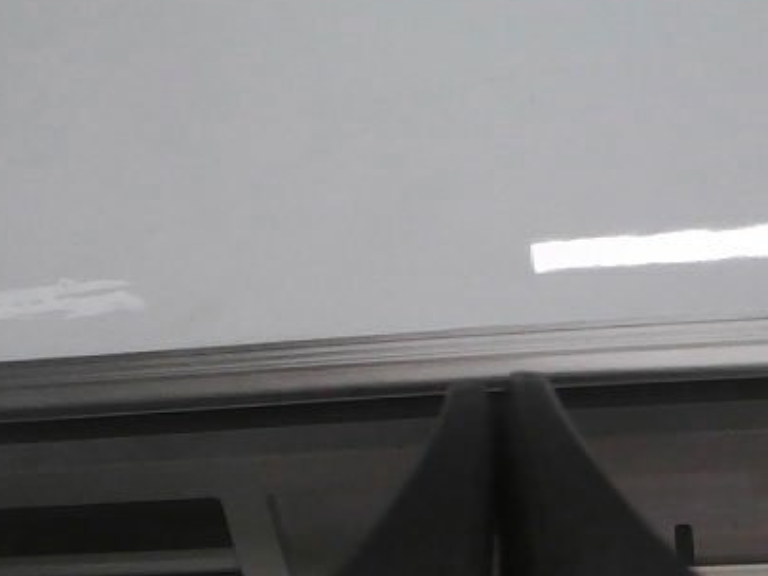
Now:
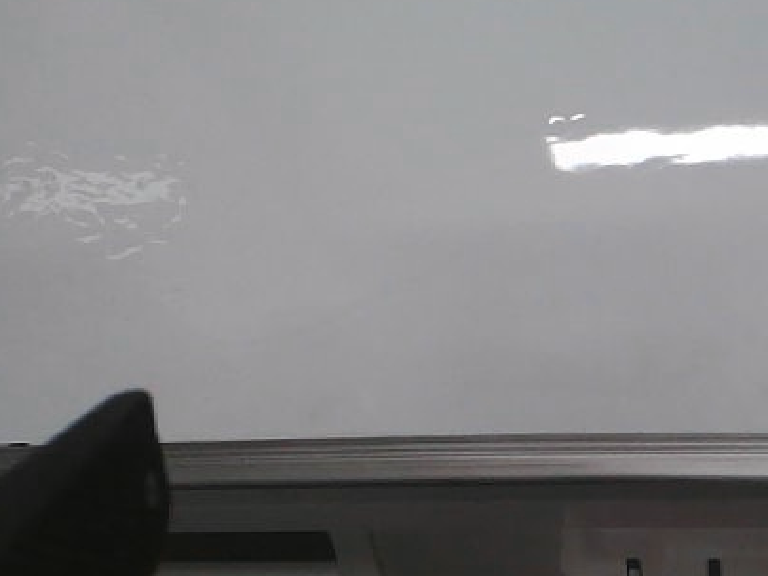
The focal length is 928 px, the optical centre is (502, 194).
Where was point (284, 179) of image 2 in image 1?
[167, 48]
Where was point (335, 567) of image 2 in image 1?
[232, 552]
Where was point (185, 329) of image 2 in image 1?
[44, 226]
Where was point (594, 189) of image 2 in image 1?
[522, 42]
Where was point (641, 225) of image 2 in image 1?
[577, 80]
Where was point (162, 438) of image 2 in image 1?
[10, 358]
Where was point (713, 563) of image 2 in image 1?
[681, 531]
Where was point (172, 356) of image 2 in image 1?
[27, 259]
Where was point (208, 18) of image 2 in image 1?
out of view
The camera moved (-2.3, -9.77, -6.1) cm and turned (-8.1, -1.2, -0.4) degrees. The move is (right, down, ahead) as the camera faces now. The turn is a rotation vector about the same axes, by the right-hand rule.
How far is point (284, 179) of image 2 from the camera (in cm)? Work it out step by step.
Match in image 1: (167, 48)
Lens distortion: small
Corrected for the turn = (167, 48) rotated by (8.1, 1.2, 0.4) degrees = (180, -91)
Parallax in y = -91 - 179 = -270 px
Pixels from centre = -91 - 194 = -285 px
Depth = (focal length * move down - pixels from centre * move ahead) / parallax = (928 * (-9.77) - (-285) * (-6.1)) / (-270) = (-9066.56 - 1738.5) / (-270) = -10805.06 / (-270) = 40.0 cm
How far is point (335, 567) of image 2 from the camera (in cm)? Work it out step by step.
Match in image 1: (232, 552)
Lens distortion: small
Corrected for the turn = (232, 552) rotated by (8.1, 1.2, 0.4) degrees = (262, 405)
Parallax in y = 405 - 567 = -162 px
Pixels from centre = 405 - 194 = 211 px
Depth = (focal length * move down - pixels from centre * move ahead) / parallax = (928 * (-9.77) - 211 * (-6.1)) / (-162) = (-9066.56 - (-1287.1)) / (-162) = -7779.46 / (-162) = 48.0 cm
